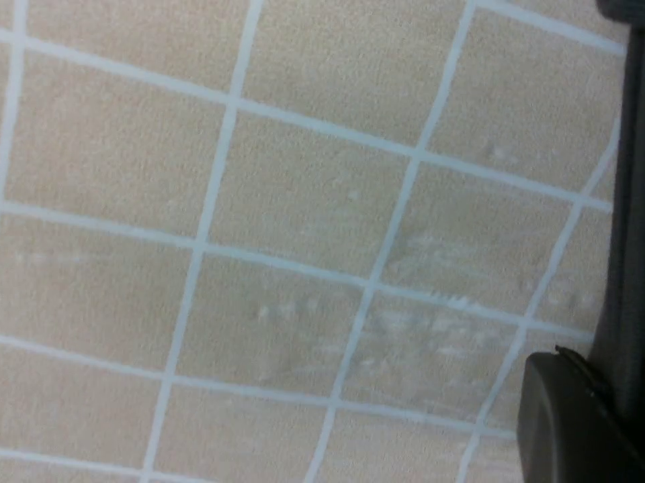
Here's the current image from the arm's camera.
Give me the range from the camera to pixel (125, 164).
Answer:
approx. 6.6in
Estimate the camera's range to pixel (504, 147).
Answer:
approx. 6.8in
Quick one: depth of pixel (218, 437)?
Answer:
approx. 7.8in
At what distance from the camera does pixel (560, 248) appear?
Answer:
approx. 7.3in
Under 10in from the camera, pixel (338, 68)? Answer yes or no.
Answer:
yes
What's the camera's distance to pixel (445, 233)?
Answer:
approx. 7.1in
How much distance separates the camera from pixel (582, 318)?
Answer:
approx. 7.6in
